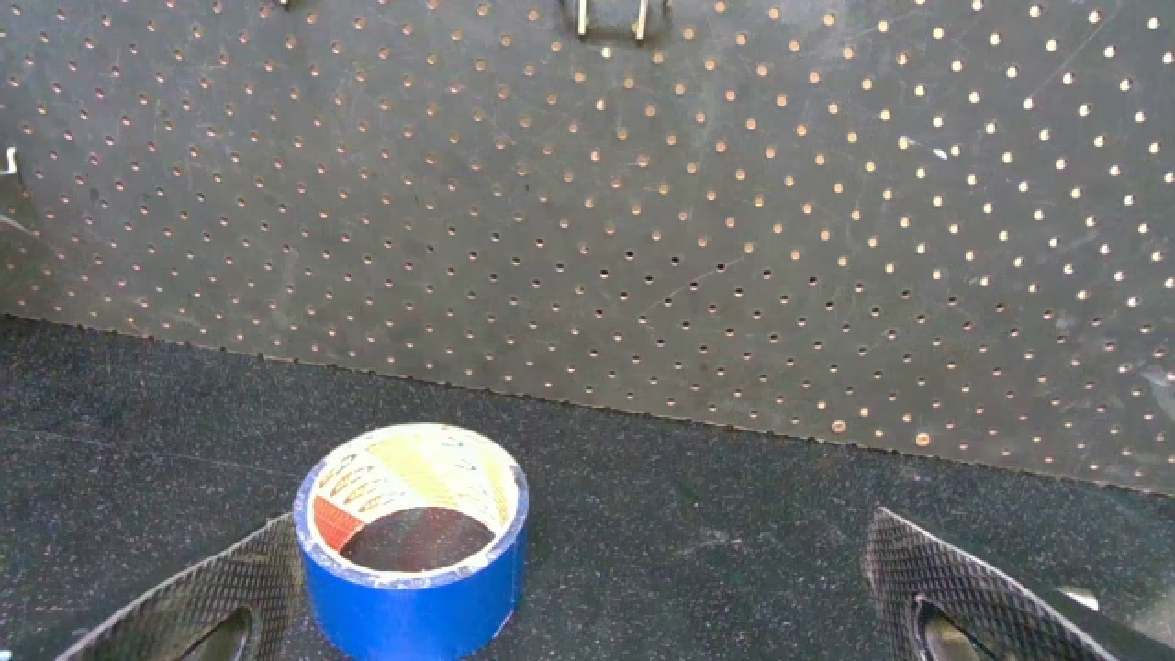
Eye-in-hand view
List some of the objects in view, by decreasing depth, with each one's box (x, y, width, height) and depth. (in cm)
- black pegboard: [0, 0, 1175, 492]; 31.1 cm
- blue tape roll: [294, 424, 235, 235]; 22.0 cm

